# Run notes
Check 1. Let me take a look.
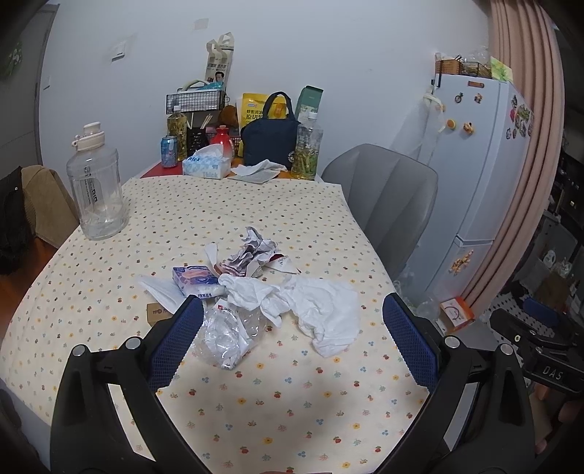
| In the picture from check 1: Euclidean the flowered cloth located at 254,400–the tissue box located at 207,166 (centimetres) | 62 |
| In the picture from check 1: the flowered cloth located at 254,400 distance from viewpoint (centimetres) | 18 |
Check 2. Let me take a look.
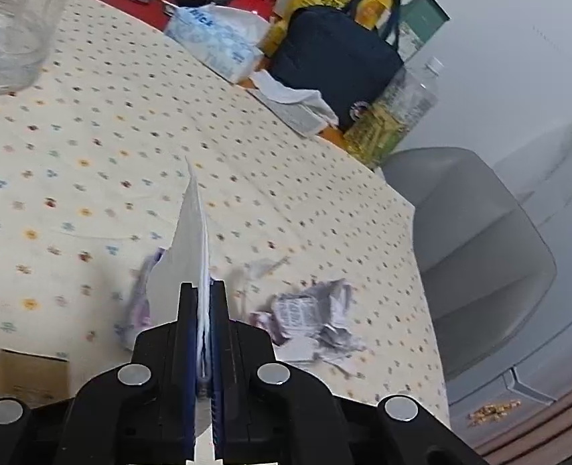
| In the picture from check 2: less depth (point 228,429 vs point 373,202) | point 228,429 |
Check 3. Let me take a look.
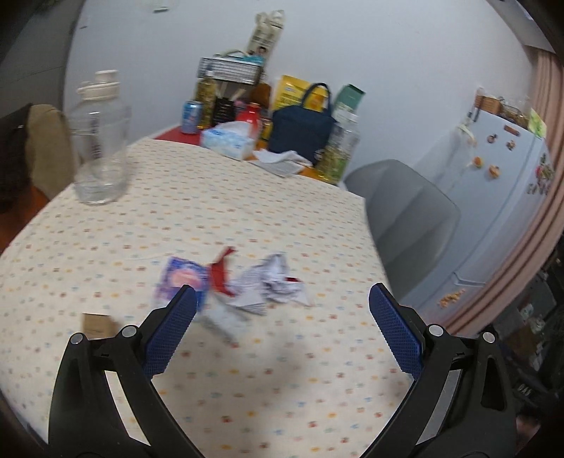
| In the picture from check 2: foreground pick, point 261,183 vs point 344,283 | point 344,283 |
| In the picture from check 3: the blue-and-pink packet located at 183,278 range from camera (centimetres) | 23 |
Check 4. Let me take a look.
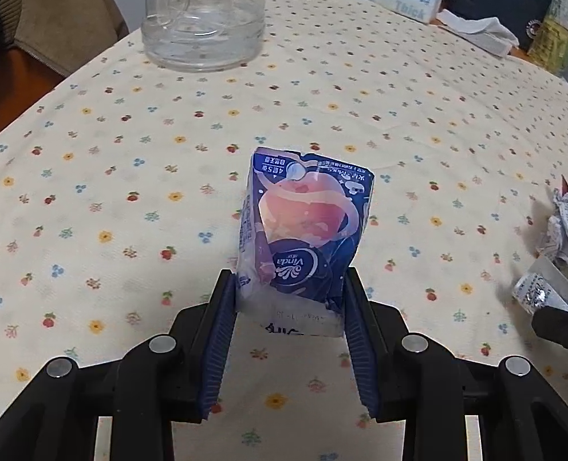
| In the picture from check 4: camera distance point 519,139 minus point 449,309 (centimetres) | 12 |
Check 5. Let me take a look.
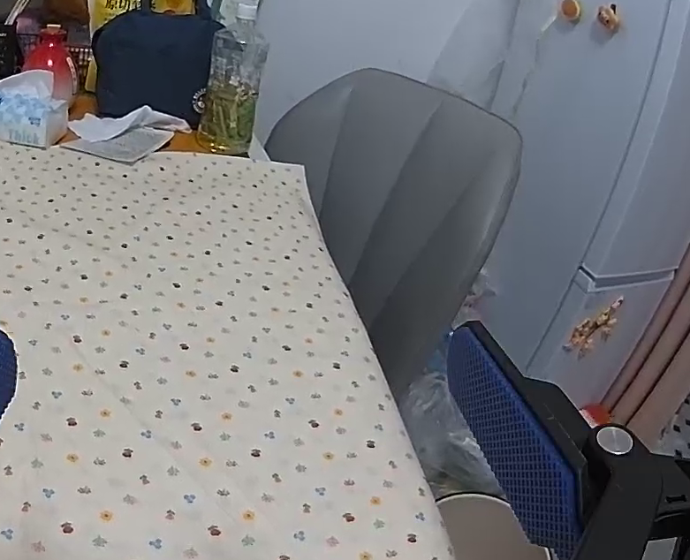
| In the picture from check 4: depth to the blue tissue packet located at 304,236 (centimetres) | 12 |
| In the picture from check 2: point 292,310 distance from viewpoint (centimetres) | 29 |
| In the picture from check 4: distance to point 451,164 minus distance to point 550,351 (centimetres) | 9 |
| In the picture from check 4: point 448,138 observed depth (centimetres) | 27 |
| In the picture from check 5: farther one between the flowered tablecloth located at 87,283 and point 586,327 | point 586,327 |
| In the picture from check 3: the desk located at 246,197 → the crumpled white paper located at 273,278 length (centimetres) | 25 |
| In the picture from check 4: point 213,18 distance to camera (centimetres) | 25 |
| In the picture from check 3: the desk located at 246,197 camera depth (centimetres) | 45 |
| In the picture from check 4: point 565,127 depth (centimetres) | 35 |
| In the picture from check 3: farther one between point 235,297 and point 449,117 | point 449,117 |
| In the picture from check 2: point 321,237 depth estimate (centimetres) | 45 |
